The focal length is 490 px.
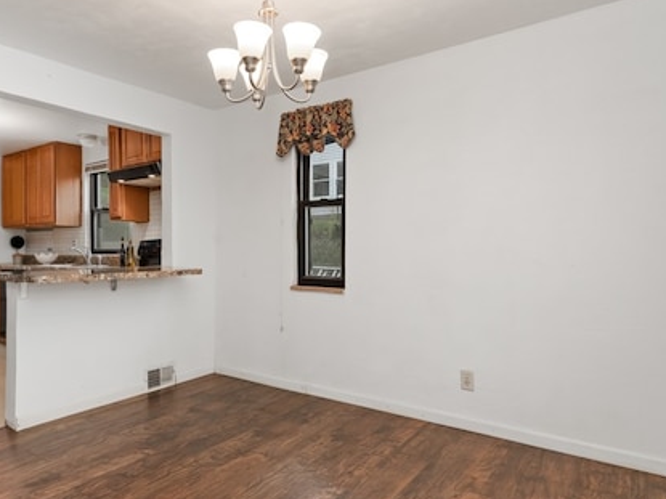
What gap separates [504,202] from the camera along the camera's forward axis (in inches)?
128

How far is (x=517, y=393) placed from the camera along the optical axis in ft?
10.5

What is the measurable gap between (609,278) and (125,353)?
332 centimetres

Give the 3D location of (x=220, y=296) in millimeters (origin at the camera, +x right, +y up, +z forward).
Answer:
(-1075, -441, 4525)

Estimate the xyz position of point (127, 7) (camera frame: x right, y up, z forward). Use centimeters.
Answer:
(-110, 130, 249)

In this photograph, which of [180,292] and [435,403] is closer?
[435,403]

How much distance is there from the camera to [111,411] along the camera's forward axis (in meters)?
3.37

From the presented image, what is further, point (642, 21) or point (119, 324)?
point (119, 324)

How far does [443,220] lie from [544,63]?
3.57ft

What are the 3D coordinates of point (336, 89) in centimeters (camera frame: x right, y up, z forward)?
(1, 124, 383)

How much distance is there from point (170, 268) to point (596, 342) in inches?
119

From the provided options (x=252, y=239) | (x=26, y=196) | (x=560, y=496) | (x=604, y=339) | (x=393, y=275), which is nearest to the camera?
(x=560, y=496)

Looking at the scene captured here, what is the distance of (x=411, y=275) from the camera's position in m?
3.56

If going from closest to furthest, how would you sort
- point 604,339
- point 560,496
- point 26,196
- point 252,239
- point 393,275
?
point 560,496
point 604,339
point 393,275
point 252,239
point 26,196

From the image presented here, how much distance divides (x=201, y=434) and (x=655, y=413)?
2.55 meters

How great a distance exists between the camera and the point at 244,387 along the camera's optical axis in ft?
13.5

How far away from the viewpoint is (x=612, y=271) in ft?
9.70

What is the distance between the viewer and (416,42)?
324 cm

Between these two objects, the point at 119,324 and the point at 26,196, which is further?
the point at 26,196

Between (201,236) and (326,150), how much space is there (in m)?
1.39

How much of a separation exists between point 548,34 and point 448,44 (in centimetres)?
56

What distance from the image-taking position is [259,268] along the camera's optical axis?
4.27 m

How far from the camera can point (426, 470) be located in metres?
2.72
